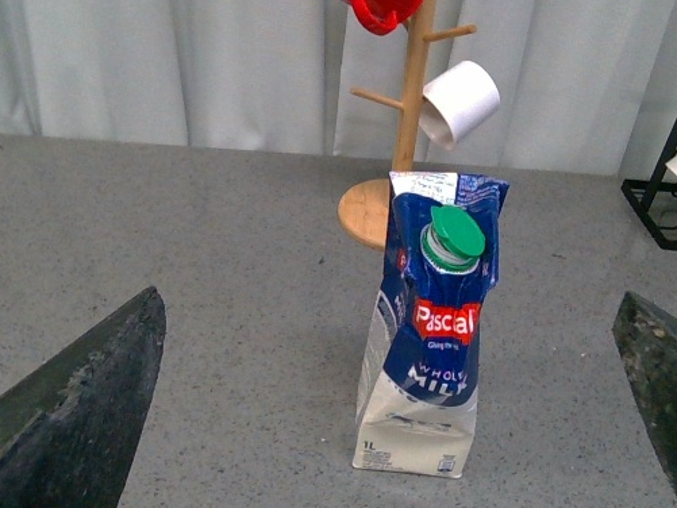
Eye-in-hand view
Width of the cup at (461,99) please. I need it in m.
0.086 m

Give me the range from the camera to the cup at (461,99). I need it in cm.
52.5 cm

